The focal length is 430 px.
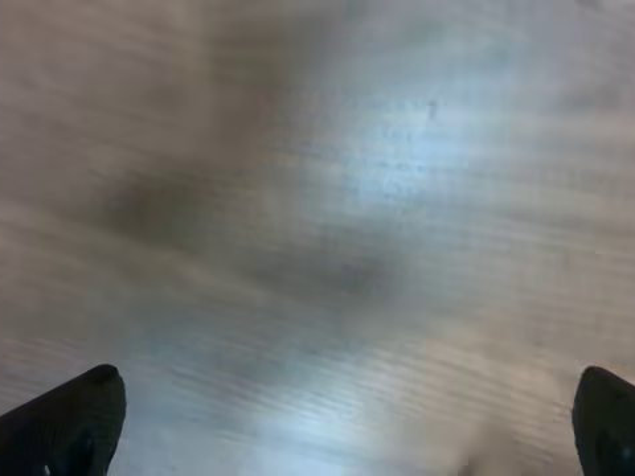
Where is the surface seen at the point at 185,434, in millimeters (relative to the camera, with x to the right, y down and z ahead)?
(-61, 91, 202)

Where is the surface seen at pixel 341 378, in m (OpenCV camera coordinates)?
(0.011, 0.065, 0.198)

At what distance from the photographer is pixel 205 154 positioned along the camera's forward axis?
17.7cm

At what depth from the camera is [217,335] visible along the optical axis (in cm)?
19.2

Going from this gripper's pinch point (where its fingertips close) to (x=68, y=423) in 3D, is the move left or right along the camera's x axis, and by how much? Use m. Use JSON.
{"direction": "left", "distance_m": 0.047}

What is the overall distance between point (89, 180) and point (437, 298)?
15.5 centimetres

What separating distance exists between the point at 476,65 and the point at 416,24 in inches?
1.18

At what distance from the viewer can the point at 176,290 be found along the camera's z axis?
0.615 ft

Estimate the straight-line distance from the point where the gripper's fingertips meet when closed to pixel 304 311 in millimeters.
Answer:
96

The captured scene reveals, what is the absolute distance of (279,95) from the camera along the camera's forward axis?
0.567 ft

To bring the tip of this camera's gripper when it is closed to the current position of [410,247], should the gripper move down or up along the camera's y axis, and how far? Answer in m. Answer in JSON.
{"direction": "up", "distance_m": 0.030}

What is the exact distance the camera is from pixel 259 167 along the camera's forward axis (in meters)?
0.178

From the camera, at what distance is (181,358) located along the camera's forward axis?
0.194m

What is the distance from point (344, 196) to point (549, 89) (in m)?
0.098

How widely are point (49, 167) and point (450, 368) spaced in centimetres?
19.2

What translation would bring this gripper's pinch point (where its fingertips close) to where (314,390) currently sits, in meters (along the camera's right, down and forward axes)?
(-0.006, 0.037, 0.104)

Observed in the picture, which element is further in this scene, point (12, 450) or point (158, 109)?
point (158, 109)

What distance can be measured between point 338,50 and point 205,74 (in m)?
0.053

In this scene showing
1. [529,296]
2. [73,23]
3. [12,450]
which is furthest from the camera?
[529,296]

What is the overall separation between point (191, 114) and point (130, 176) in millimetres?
35

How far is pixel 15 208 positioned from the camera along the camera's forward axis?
180mm

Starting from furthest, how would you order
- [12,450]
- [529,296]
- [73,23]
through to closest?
1. [529,296]
2. [73,23]
3. [12,450]

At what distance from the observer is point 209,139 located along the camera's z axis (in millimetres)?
176

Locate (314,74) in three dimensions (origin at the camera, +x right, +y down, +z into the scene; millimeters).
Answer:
(-1, -65, 172)

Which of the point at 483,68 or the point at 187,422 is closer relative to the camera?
the point at 483,68

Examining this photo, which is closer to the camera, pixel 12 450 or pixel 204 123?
pixel 12 450

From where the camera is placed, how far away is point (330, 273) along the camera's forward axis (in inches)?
7.39
